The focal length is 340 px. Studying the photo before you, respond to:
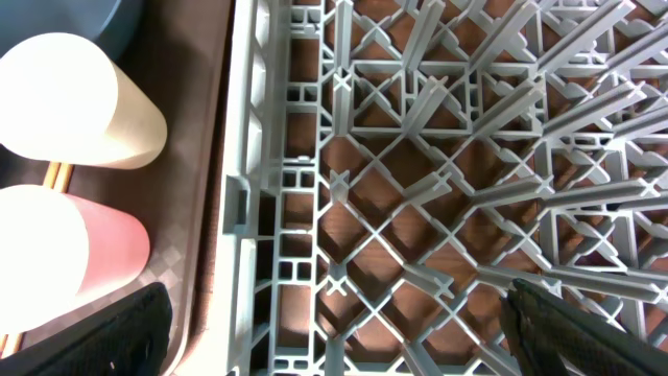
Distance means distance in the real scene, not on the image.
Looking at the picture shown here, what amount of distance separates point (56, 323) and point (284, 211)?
0.192m

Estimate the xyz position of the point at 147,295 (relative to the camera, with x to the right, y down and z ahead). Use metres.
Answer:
(-0.046, 0.027, 0.084)

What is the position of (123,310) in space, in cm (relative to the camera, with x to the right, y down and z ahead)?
(-4.6, 2.8, 7.5)

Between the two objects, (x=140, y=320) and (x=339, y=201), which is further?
(x=339, y=201)

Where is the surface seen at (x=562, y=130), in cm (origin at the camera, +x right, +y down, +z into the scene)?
(16.3, -4.0, 23.7)

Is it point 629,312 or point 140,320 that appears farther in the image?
point 629,312

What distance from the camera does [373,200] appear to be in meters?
0.264

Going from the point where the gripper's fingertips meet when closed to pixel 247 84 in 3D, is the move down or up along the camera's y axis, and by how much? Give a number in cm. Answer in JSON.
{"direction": "up", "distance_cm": 8.9}

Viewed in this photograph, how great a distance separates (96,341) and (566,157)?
0.304 m

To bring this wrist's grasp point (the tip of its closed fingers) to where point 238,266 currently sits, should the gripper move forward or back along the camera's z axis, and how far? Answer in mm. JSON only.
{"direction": "forward", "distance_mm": 75}

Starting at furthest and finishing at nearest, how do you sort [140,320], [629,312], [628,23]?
[628,23]
[629,312]
[140,320]

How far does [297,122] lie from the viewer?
10.75 inches

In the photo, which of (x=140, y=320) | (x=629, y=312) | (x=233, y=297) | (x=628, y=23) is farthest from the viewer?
(x=628, y=23)

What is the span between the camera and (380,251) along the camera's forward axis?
0.849ft

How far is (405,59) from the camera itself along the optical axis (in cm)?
25.5

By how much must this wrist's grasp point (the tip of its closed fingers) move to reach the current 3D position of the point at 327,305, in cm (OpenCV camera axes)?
(-0.3, 5.4, 15.8)

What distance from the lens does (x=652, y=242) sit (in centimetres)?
24.8

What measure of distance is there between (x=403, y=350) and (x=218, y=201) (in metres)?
0.176

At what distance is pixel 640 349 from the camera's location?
6.1 cm

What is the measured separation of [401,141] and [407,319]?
5.34 inches

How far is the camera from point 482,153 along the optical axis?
0.265 meters

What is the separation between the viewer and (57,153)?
191 mm

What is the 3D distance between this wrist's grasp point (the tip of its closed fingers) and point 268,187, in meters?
0.134

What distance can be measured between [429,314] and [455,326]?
0.066ft

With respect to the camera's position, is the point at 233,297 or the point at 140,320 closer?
the point at 140,320

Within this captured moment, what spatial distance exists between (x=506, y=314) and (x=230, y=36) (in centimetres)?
28.5

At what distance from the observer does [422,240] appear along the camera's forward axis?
0.854 feet
